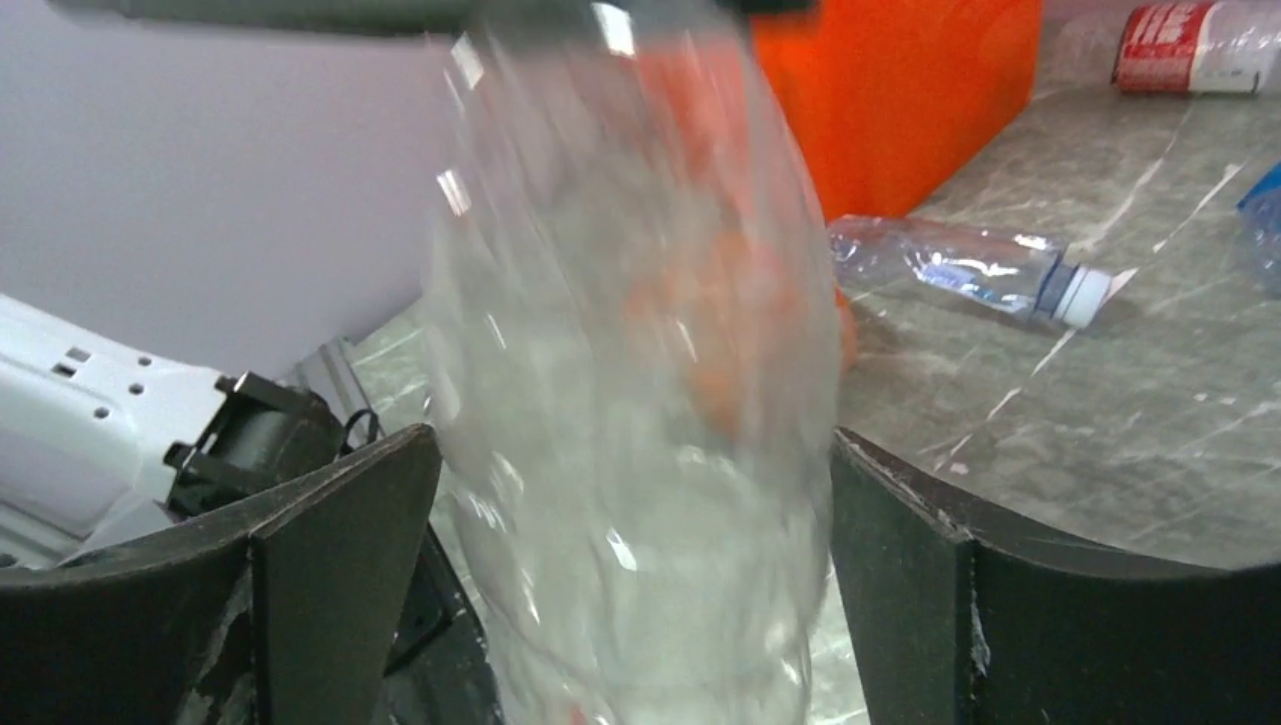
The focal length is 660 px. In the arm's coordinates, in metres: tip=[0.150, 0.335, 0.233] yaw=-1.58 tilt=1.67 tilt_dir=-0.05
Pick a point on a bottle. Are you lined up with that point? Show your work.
Bottle: pixel (999, 268)
Where the gripper would land if lowered straight down: (627, 441)
Error right in the image ≈ 0.152 m
Error up in the image ≈ 0.214 m
Image right, in the arm's axes = (cos(yaw), sin(yaw)) = (cos(-1.58), sin(-1.58)) = (-0.009, -1.000)
Image up, in the arm's axes = (-sin(yaw), cos(yaw)) = (1.000, -0.009)
Move = error right × image right + error up × image up = 0.152 × (-0.009, -1.000) + 0.214 × (1.000, -0.009) = (0.213, -0.154) m
Target = tip + move = (0.150, 0.335) + (0.213, -0.154) = (0.363, 0.181) m
Distance to move = √(0.213² + (-0.154)²) = 0.263 m
Lined up (within 0.02 m)? 0.263 ≥ 0.02, so no
